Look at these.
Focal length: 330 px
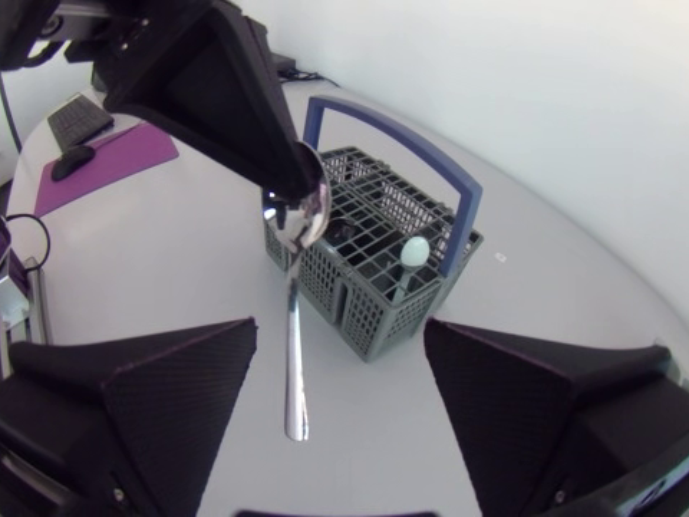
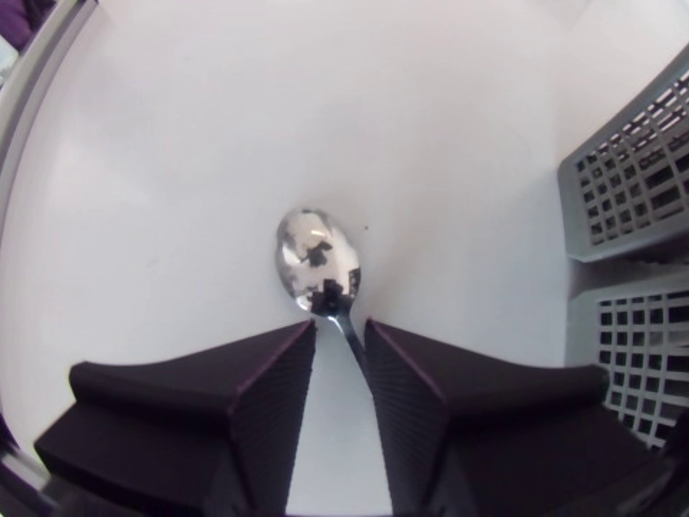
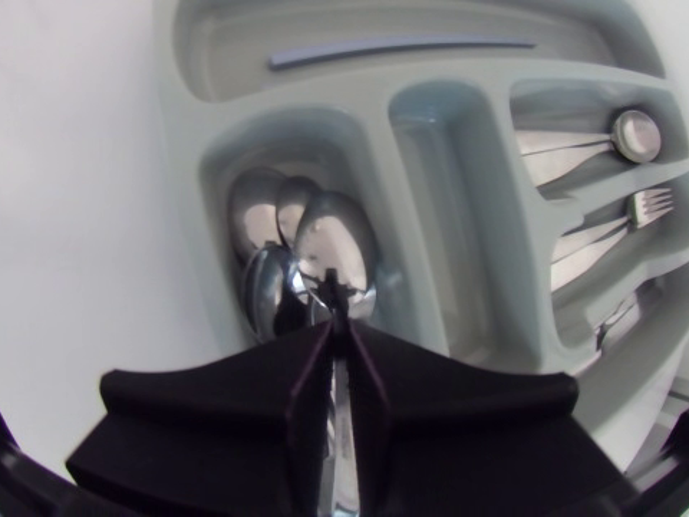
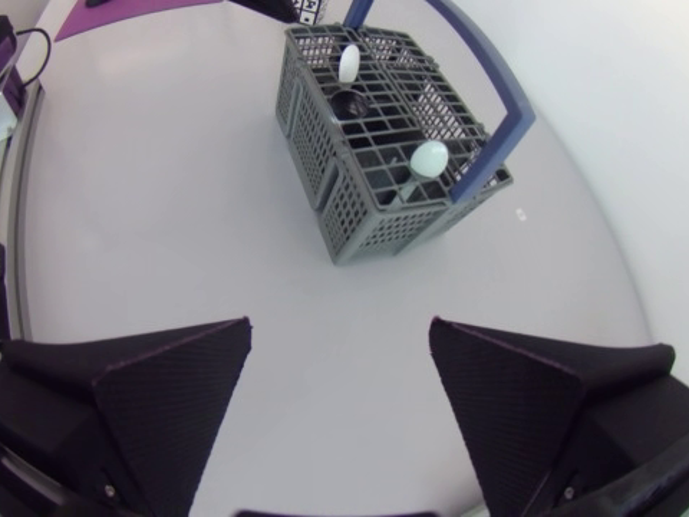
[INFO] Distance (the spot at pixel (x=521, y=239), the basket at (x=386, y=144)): 10.8 in
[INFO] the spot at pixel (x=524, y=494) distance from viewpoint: 2.0 in
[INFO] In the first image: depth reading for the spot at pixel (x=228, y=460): 10.1 in
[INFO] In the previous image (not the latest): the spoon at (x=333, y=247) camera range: 4.2 in
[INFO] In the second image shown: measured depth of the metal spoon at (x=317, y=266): 4.5 in
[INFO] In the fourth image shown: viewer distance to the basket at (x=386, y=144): 9.1 in
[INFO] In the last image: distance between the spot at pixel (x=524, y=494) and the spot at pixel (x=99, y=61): 24.1 in
